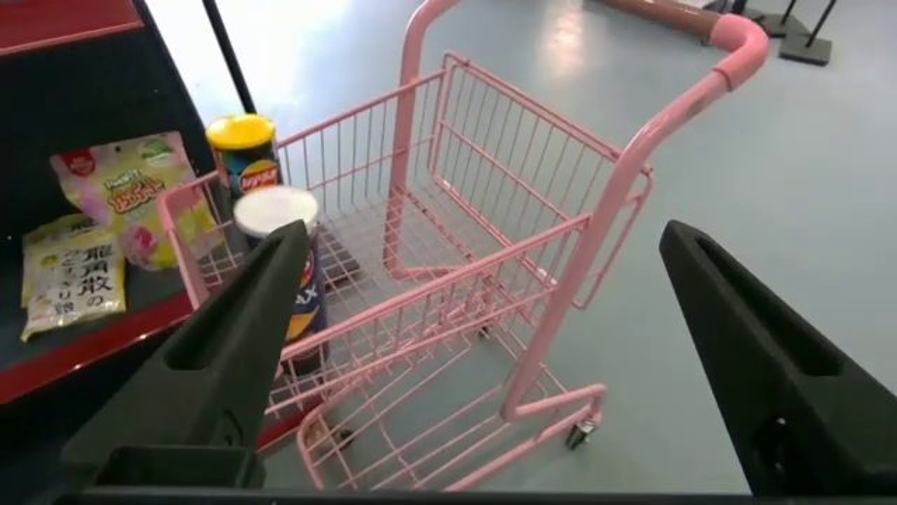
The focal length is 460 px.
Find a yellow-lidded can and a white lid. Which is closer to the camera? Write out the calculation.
Yellow-lidded can: pixel (241, 132), depth ~ 48.1 cm
White lid: pixel (275, 205), depth ~ 38.2 cm
Depths: 38.2 < 48.1
Closer: white lid
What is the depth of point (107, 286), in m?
0.715
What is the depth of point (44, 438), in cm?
95.5
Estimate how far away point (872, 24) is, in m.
2.902
